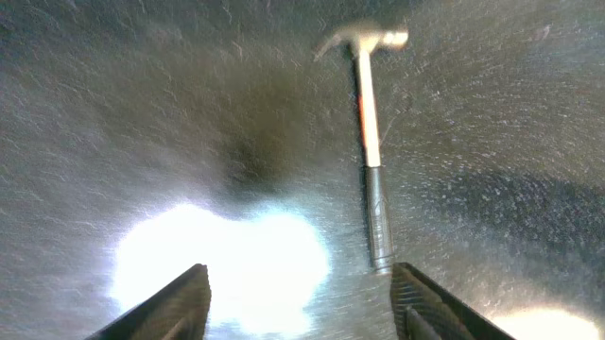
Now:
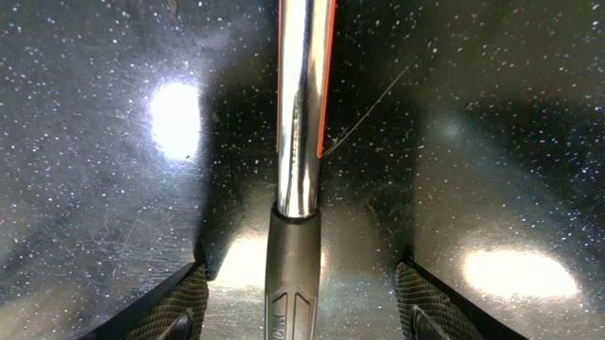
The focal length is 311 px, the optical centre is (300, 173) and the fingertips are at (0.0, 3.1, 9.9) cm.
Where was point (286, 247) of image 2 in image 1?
[375, 179]
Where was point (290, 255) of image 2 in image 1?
[376, 183]
